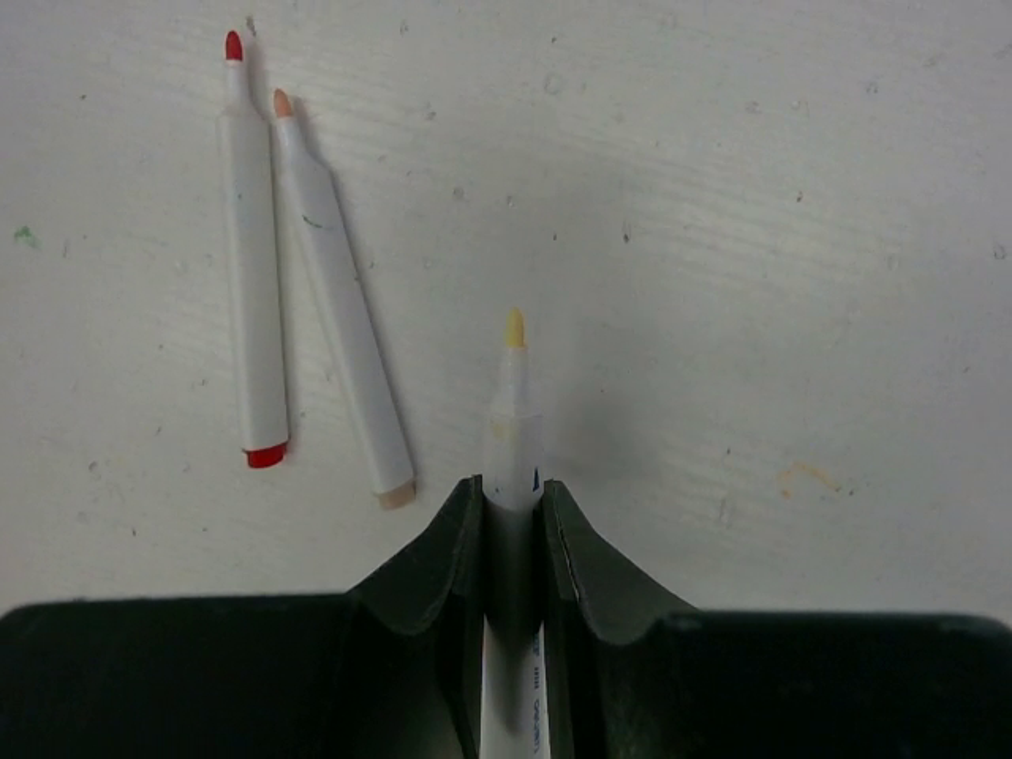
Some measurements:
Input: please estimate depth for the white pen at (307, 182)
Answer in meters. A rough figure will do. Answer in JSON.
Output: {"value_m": 0.15}
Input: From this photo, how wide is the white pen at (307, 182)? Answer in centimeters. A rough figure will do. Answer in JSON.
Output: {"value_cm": 1}
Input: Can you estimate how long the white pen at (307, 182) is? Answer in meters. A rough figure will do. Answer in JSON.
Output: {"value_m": 0.11}
